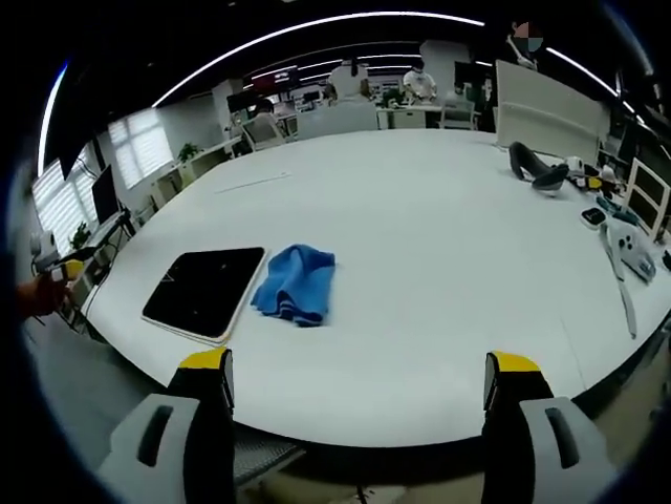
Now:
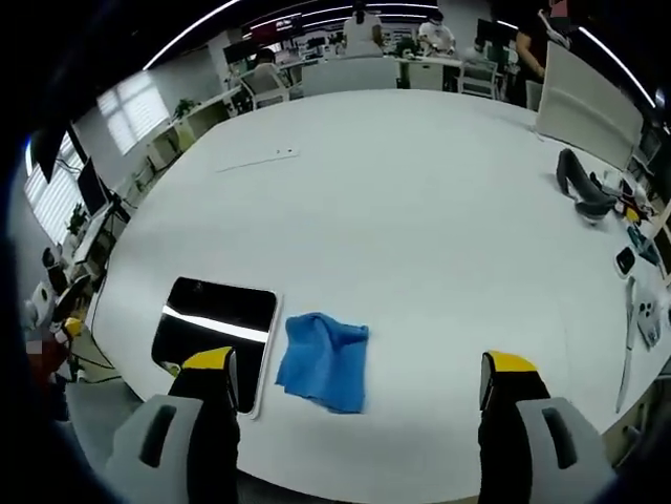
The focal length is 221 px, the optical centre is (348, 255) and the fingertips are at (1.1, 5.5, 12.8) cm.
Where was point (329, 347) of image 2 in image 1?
[299, 264]
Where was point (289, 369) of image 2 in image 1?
[264, 292]
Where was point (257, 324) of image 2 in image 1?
[244, 273]
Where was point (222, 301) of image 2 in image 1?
[216, 263]
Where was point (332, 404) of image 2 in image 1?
[298, 310]
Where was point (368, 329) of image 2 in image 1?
[335, 257]
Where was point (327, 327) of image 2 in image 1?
[301, 252]
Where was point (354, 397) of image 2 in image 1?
[319, 305]
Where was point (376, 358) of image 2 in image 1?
[343, 283]
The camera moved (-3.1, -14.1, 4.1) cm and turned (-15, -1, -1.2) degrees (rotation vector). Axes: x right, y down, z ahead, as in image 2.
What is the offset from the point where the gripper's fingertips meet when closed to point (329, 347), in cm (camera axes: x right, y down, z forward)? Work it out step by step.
In image 1: (299, 264)
Lens distortion: small
Corrected for the turn = (299, 264) rotated by (15, 1, 1.2) degrees = (302, 204)
Shift in y = 204 - 347 = -143 px
Pixels from centre = 204 - 255 = -51 px
Depth = (focal length * move down - pixels from centre * move ahead) / shift = (221 * (-14.1) - (-51) * 4.1) / (-143) = (-3116.1 - (-209.1)) / (-143) = -2907 / (-143) = 20.3 cm
Right of the camera ≈ -1.8 cm
Down from the camera ≈ 9.0 cm
Offset = (right, down, depth) - fingertips = (-1.8, 9.0, 20.3) - (1.1, 5.5, 12.8) = (-2.9, 3.5, 7.5) cm
Would the fingertips close on that exact spot? no
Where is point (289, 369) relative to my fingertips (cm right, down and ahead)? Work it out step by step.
In image 1: (264, 292)
Lens distortion: too large to triangulate
Depth by eye ≈ 20.0 cm
Right of the camera ≈ -6.0 cm
Down from the camera ≈ 11.7 cm
Offset = (right, down, depth) - fingertips = (-6.0, 11.7, 20.0) - (1.1, 5.5, 12.8) = (-7.1, 6.2, 7.2) cm
Would the fingertips close on that exact spot? no
